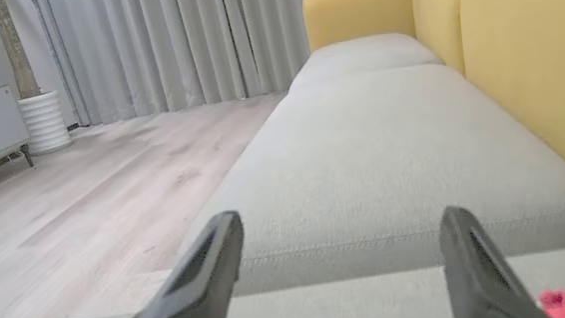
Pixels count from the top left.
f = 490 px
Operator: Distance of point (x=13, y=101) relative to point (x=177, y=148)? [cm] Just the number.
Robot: 102
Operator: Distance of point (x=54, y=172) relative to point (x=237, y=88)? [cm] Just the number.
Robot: 147
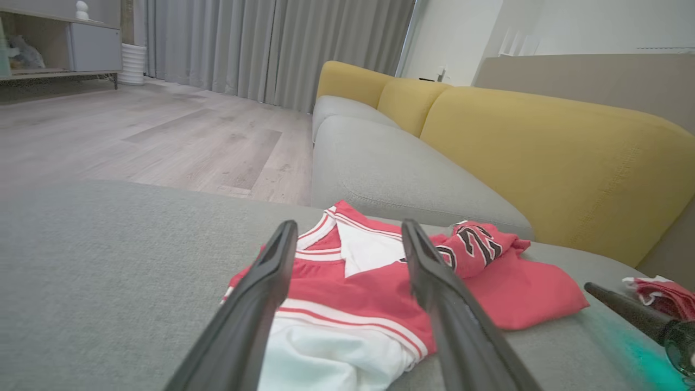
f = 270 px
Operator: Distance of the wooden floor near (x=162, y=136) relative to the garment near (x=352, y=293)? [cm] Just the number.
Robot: 173
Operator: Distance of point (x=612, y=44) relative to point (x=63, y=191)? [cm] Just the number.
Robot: 190
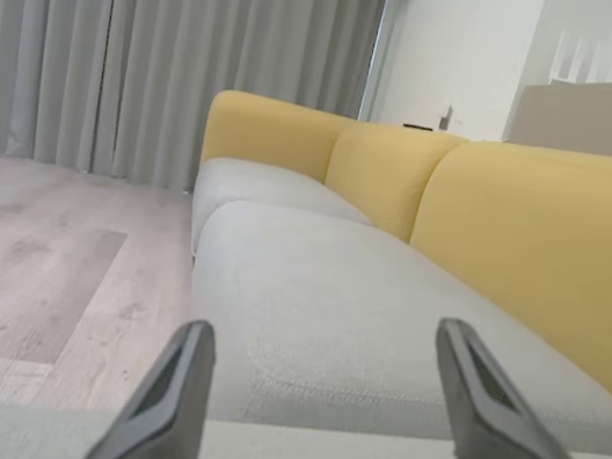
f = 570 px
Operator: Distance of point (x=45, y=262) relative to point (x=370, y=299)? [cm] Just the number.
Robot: 127
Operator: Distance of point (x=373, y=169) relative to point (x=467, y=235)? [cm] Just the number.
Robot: 81
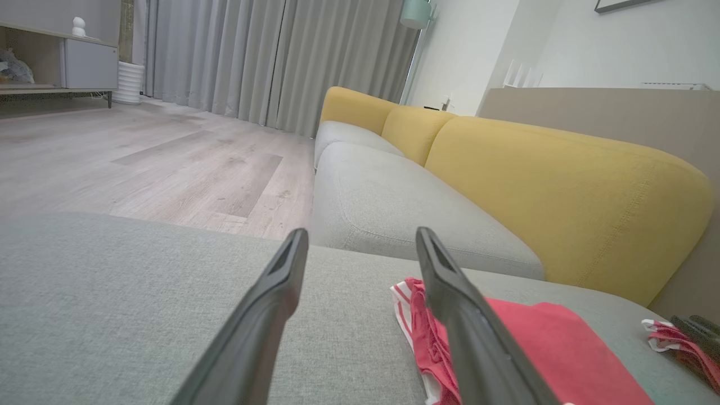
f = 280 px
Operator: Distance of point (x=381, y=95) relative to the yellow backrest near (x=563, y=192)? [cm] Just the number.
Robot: 305
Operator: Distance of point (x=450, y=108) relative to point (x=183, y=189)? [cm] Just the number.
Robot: 191
